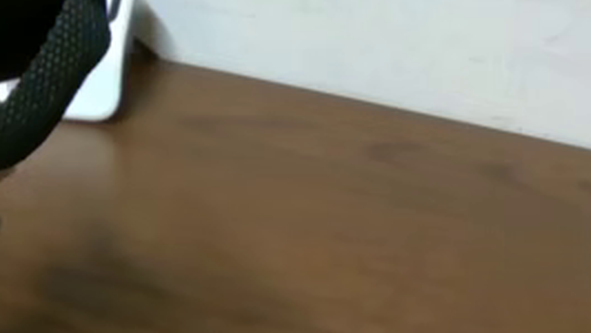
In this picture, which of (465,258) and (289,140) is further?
(289,140)

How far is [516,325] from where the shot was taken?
1.226ft

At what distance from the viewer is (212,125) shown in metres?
0.52

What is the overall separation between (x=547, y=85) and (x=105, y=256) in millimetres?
376

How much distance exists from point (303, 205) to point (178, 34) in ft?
0.75

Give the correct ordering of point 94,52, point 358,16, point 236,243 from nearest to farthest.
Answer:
1. point 94,52
2. point 236,243
3. point 358,16

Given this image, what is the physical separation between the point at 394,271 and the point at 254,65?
0.27 m

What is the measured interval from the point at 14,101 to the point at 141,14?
47.4cm

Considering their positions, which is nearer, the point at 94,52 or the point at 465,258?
the point at 94,52

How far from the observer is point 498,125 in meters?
0.60

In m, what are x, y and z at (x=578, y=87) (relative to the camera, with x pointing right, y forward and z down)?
(0.227, 0.571, -0.063)

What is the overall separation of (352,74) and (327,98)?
0.03 metres

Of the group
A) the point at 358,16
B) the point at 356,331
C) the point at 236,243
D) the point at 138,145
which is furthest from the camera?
the point at 358,16

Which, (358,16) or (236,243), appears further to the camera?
(358,16)

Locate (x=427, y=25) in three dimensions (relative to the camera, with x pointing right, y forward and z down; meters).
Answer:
(0.104, 0.566, -0.110)

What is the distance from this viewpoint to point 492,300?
390 mm

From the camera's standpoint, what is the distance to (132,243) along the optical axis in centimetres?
39.0

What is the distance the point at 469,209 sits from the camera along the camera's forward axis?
47.1cm

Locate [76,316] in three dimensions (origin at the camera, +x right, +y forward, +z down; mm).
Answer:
(-102, 336, 70)

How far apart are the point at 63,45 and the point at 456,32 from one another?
0.46 metres

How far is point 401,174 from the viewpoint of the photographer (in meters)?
0.50

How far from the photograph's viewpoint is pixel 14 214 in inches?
15.65

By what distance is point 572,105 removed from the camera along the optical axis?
1.897 ft
